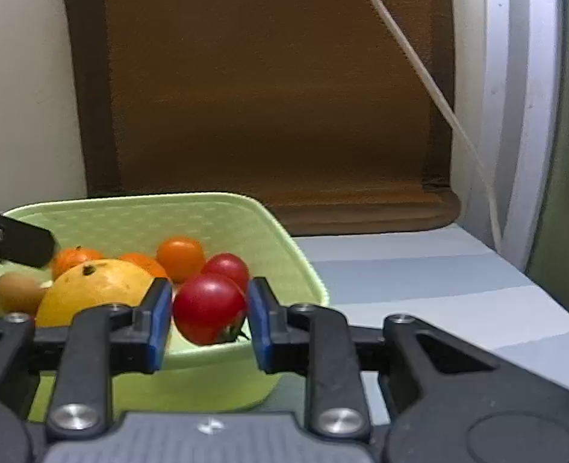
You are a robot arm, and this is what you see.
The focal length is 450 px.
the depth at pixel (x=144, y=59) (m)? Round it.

0.37

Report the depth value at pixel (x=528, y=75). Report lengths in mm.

395

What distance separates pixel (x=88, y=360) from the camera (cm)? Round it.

7

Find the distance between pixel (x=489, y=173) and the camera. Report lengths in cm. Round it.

47

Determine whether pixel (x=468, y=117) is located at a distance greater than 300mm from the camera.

Yes.

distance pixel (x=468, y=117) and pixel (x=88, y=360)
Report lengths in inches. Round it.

19

